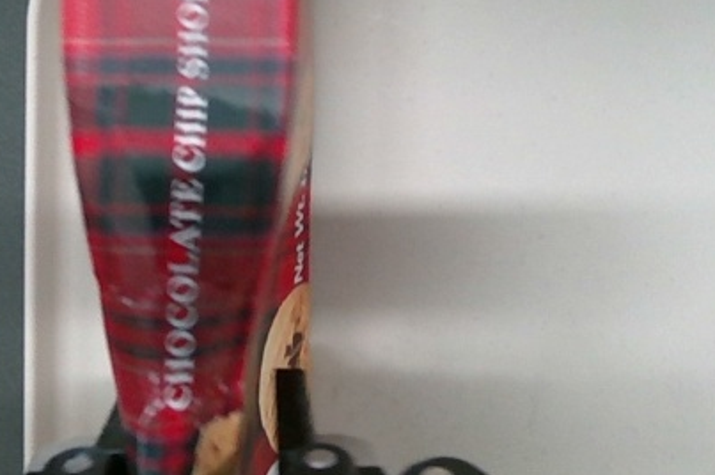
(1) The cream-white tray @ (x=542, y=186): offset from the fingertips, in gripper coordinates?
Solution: Right by 3.4 in; up by 1.8 in; forward by 1.0 in.
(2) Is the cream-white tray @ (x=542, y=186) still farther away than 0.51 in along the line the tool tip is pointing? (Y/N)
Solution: Y.
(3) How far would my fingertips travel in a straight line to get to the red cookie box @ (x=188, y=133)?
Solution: 3.9 in.
